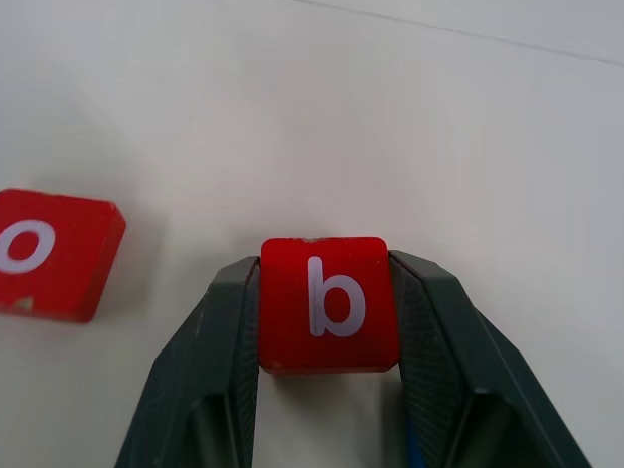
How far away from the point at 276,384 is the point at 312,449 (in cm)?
1.8

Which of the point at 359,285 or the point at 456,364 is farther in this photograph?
the point at 359,285

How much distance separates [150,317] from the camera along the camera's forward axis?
4.05 inches

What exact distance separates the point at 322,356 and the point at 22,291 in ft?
0.235

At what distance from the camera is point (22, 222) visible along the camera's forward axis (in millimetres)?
98

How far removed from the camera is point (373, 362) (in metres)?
0.090

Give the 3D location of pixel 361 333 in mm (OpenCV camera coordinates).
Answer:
(11, 23, 91)

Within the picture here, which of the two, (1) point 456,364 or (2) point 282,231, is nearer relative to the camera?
(1) point 456,364

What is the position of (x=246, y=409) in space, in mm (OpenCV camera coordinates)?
(-11, 30, 68)

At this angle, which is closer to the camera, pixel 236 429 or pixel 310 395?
pixel 236 429

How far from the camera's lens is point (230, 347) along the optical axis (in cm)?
6.2

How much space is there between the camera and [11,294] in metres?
0.090

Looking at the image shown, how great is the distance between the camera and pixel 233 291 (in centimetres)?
7.4

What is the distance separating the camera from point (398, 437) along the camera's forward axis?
9.9cm

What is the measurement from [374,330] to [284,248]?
1.15 inches

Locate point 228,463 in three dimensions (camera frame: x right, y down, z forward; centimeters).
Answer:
(-1.4, 3.9, 6.6)

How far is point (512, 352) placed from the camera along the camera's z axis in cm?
6.4

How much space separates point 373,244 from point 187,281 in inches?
2.06

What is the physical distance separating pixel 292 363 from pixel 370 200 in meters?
0.062

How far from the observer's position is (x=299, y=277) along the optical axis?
0.095m

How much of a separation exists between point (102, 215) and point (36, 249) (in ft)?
0.056
